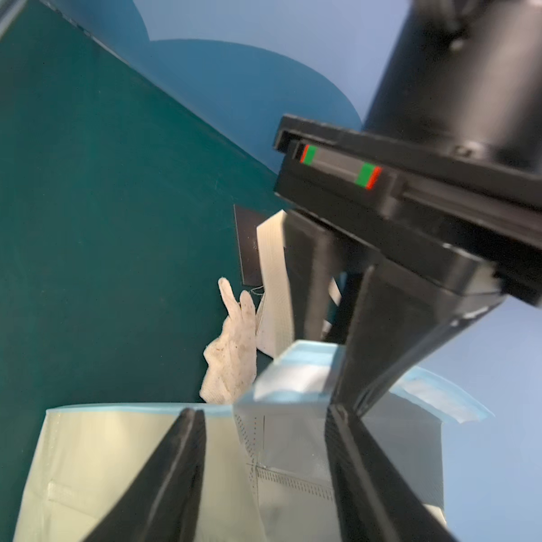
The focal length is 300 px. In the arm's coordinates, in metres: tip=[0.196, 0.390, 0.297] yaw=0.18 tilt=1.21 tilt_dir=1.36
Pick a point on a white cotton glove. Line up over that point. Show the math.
White cotton glove: at (231, 352)
Going straight down, the gripper lands at: (27, 453)
Gap right in the picture: about 0.208 m
Gap up in the picture: about 0.124 m
Picture right, in the arm's axes = (cos(yaw), sin(yaw)) = (cos(0.18), sin(0.18)) = (0.984, 0.179)
Picture up, in the arm's axes = (-sin(yaw), cos(yaw)) = (-0.179, 0.984)
Move = gap right * picture right + gap up * picture up = 0.208 * (0.984, 0.179) + 0.124 * (-0.179, 0.984) = (0.182, 0.159) m
New position = tip + move = (0.196, 0.390) + (0.182, 0.159) = (0.378, 0.549) m
Length of the move = sqrt(0.182^2 + 0.159^2) = 0.242 m
Lined up before moving (within 0.02 m)? 0.242 >= 0.02, so no
